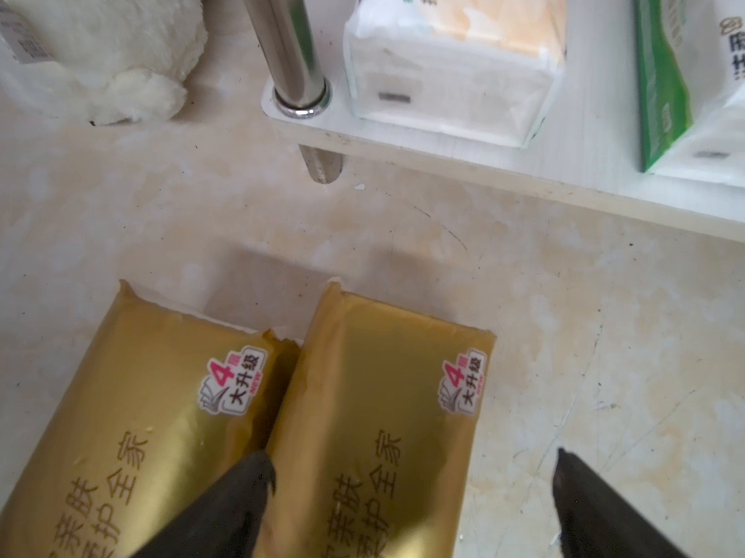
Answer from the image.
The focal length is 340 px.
how far forward along the gripper's pointing direction is the white pack at pixel [456, 58] relative to the finger tips
A. 3.7 inches
B. 8.1 inches
A
If I want the jaws centered on the white pack at pixel [456, 58] vertically in the wrist view, how far up or down do I go?
A. up by 4.0 inches
B. down by 4.0 inches
A
How far laterally do the gripper fingers have to travel to be aligned with the white pack at pixel [456, 58]?
Right by 0.8 inches
